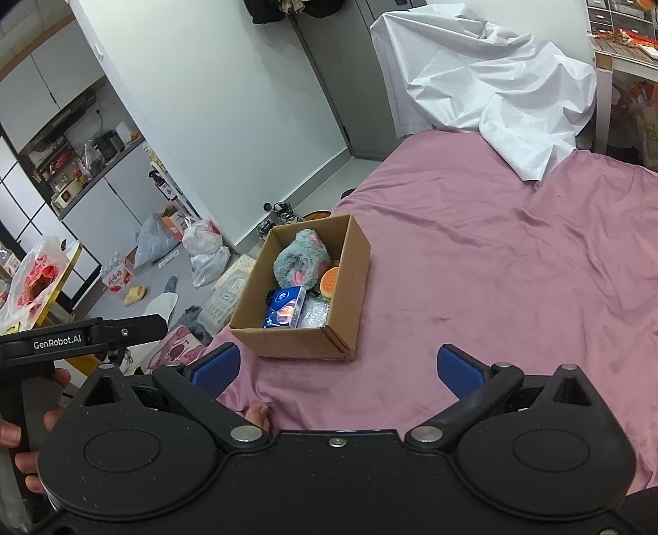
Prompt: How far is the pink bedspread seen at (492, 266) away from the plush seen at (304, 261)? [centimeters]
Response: 27.5 centimeters

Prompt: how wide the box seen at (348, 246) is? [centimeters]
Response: 17.3 centimeters

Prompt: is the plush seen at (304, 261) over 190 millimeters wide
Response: No

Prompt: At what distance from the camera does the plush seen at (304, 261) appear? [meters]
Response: 0.461 meters

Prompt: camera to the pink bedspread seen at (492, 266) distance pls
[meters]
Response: 0.395 meters

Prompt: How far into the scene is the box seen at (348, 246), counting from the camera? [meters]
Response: 0.416 meters

